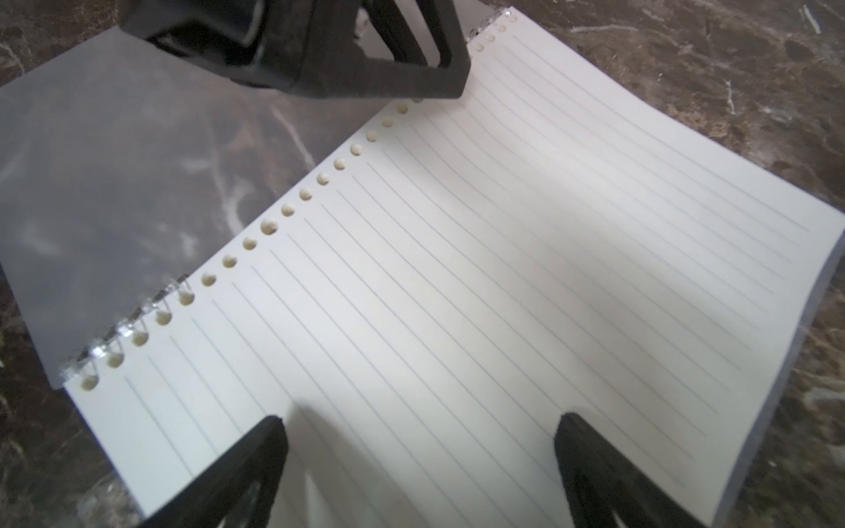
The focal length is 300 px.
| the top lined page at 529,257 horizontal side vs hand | right |
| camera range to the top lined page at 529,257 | 12.3 cm |
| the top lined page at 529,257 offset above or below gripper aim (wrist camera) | 3.4 cm up |
